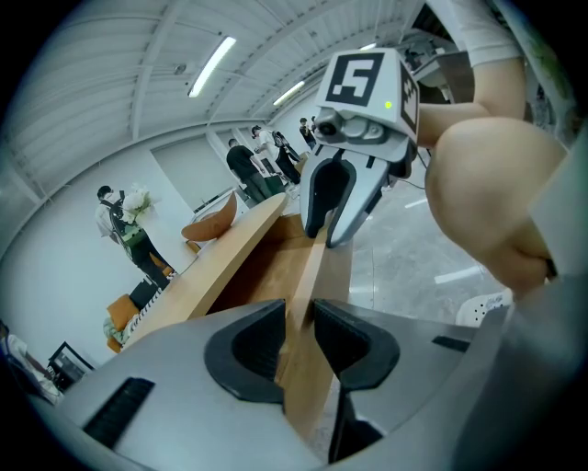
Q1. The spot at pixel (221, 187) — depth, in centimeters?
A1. 286.1 centimeters

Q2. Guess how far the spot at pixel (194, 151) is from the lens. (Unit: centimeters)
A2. 241.4 centimeters

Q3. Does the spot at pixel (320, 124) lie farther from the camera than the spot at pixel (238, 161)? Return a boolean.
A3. false

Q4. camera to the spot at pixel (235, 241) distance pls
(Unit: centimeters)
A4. 24.7 centimeters

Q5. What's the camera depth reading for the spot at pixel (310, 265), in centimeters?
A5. 13.0 centimeters

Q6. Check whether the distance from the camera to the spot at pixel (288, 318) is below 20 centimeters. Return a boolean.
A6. true

